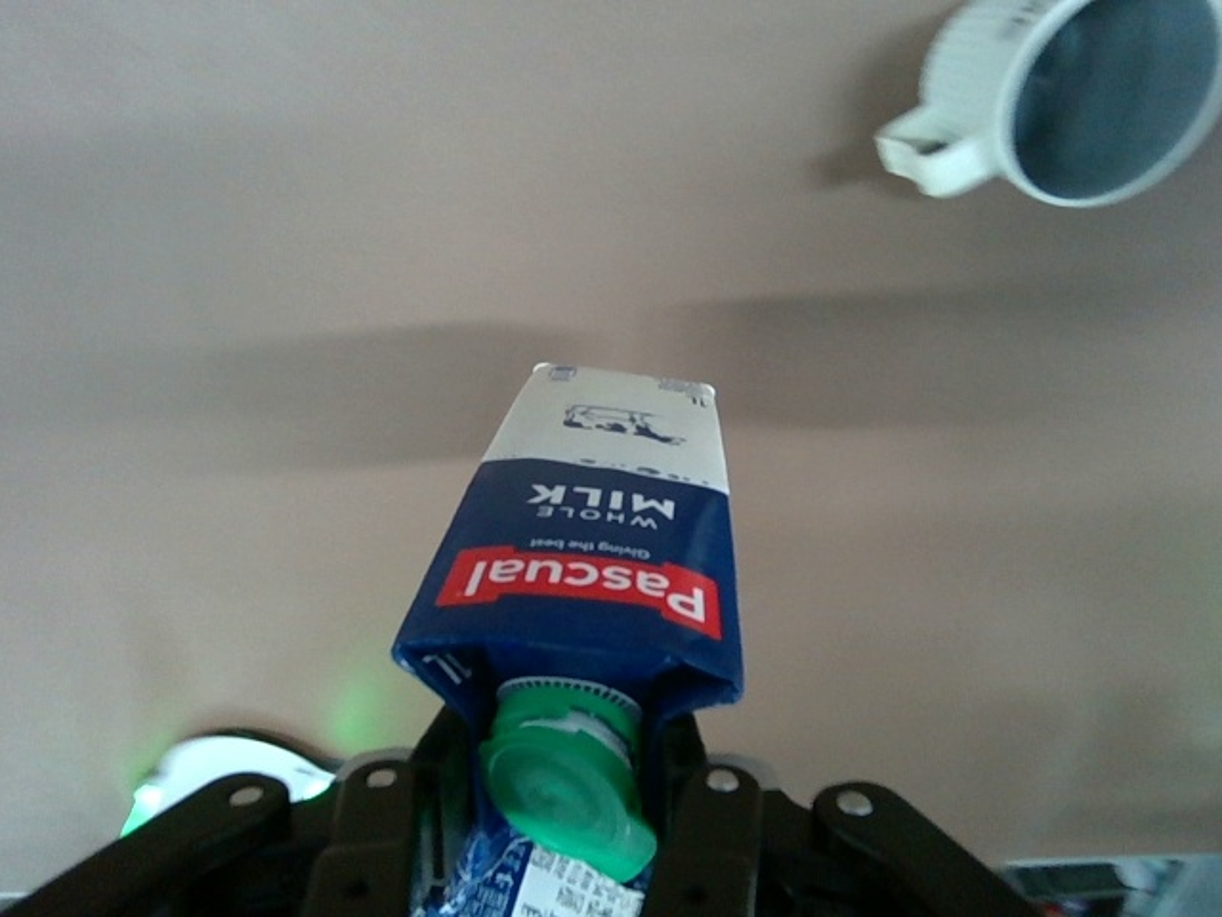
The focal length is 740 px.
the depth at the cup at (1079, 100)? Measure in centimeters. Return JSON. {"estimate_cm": 34.2}
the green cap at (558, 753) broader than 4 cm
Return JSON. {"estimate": false}
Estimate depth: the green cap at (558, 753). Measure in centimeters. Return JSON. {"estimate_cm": 12.6}
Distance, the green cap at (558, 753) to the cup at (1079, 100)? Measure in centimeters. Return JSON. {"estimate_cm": 38.2}
